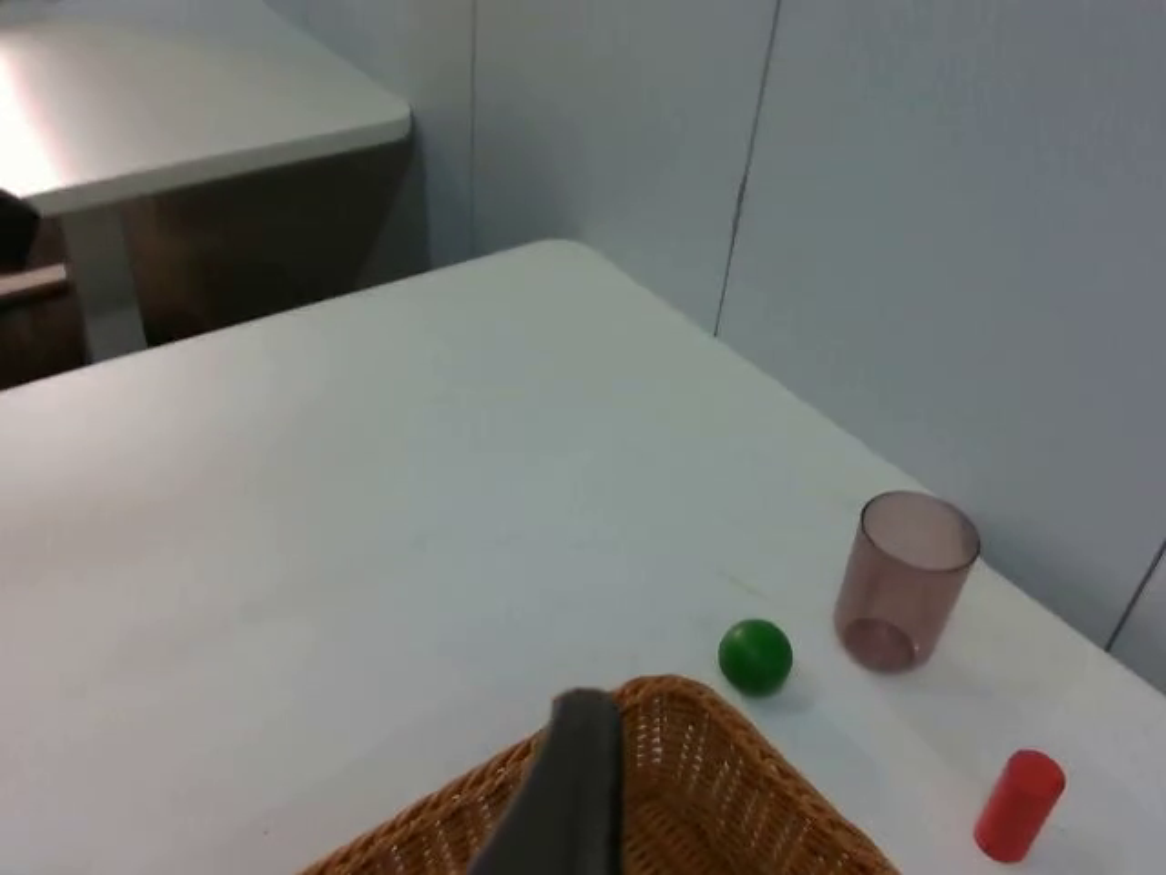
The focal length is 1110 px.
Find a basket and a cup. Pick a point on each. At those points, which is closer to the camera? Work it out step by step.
Basket: pixel (715, 802), depth ≈ 58.7 cm
Cup: pixel (917, 547), depth ≈ 69.9 cm
Depths: 58.7 < 69.9
Closer to the camera: basket
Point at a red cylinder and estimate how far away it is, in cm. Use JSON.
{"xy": [1030, 784], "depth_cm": 57.1}
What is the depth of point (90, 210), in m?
1.182
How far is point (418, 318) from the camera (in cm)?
99.1
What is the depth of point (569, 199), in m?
1.148
